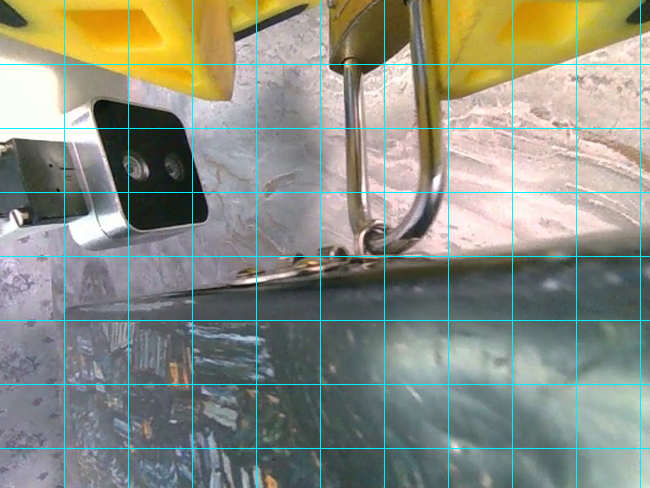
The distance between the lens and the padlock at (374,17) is 9.3 centimeters.
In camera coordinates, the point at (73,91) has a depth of 13.6 centimeters.
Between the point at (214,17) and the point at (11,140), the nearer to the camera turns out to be the point at (214,17).
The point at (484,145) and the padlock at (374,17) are 5.4 centimeters apart.
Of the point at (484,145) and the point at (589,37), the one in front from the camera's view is the point at (589,37).
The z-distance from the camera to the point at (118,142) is 13.2 centimeters.
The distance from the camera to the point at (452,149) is 14.0 centimeters.
